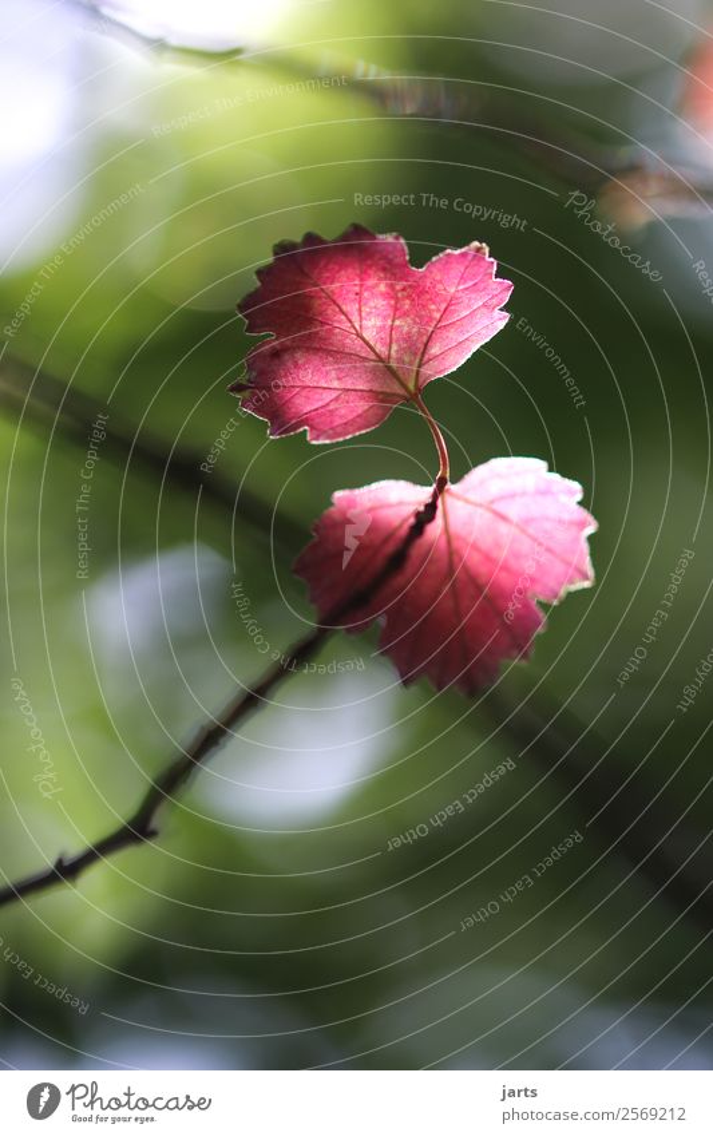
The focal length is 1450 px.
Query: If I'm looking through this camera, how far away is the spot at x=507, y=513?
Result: About 253 millimetres
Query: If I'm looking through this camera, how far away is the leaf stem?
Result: About 241 millimetres
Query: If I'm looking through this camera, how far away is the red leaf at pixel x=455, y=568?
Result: About 254 millimetres
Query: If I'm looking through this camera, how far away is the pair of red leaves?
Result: About 248 millimetres
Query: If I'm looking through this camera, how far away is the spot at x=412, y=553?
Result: About 251 millimetres
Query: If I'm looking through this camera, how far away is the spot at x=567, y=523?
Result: About 253 millimetres
